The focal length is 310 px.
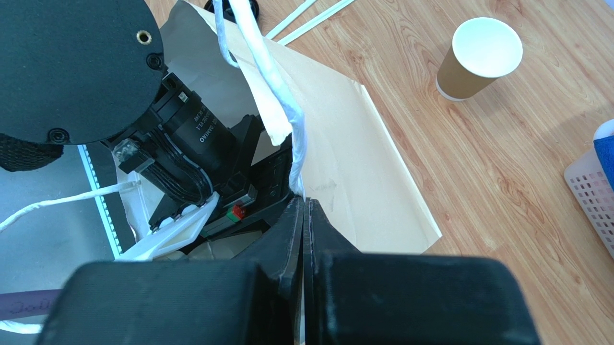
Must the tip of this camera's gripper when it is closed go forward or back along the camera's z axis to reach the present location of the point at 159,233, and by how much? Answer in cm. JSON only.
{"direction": "forward", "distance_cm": 2.0}

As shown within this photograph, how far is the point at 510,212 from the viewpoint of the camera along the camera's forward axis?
430 millimetres

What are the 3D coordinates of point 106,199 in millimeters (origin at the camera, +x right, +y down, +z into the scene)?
(-275, 39, 430)

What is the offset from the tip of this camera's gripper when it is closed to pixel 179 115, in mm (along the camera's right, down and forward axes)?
(-67, -48, 21)

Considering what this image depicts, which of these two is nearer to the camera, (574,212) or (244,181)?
(244,181)

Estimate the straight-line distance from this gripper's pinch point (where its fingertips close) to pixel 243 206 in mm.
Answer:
36

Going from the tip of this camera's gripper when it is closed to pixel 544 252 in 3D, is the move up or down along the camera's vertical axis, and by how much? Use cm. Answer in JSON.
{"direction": "down", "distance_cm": 9.4}

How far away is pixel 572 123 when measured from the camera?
464 millimetres

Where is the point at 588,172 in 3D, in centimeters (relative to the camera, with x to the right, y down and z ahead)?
(35.7, 0.2, 38.3)

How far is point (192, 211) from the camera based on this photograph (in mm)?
166

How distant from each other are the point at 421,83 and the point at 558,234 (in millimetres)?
287

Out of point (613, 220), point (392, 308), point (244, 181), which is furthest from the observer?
point (613, 220)

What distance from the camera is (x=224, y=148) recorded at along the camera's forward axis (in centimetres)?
18.7

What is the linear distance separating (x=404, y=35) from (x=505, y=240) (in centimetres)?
34.8

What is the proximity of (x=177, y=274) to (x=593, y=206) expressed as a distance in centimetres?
53.4

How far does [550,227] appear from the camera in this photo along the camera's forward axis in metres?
0.424

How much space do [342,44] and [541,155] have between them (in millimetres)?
345

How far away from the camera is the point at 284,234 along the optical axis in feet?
0.322

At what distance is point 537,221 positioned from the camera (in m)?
0.427

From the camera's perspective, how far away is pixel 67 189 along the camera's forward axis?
1.432 ft

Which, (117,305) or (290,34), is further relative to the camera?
(290,34)

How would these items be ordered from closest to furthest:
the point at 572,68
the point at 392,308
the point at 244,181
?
the point at 392,308 → the point at 244,181 → the point at 572,68

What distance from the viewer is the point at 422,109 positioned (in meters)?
0.472

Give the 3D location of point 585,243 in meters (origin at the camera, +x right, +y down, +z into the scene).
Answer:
(0.387, 0.099, 0.419)

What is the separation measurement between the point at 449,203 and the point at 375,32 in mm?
297

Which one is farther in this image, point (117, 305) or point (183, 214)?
point (183, 214)

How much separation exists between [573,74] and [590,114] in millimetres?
70
